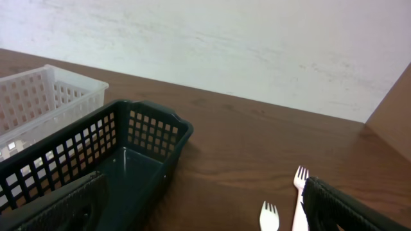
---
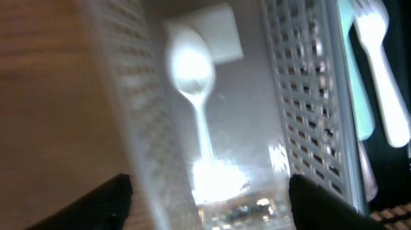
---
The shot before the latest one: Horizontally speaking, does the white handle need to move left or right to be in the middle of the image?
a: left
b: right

a

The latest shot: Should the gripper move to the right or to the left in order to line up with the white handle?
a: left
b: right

b

